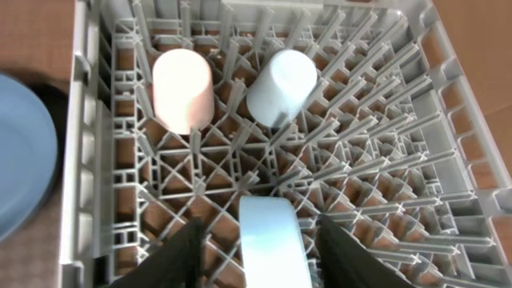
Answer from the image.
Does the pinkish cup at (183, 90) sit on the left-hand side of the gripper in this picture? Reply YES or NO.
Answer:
YES
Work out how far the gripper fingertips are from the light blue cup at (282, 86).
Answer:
8.9 in
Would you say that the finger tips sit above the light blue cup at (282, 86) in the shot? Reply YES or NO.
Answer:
NO
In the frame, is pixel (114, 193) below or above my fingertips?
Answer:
above
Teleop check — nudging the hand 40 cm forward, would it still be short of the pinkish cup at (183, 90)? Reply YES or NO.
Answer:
NO
